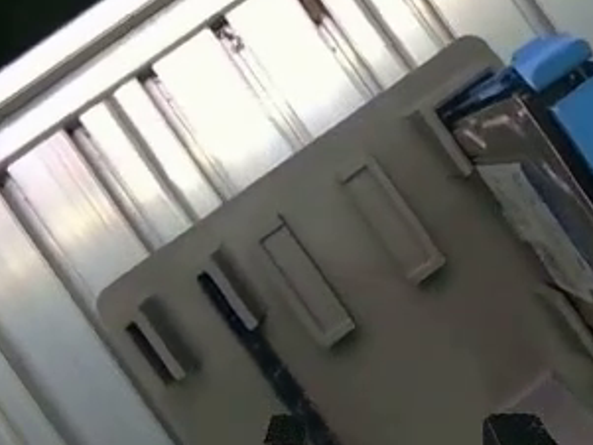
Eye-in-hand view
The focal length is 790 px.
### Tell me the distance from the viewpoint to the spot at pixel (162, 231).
14.0 inches

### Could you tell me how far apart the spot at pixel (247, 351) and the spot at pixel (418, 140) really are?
4.5 inches

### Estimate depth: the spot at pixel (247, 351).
12.7 inches

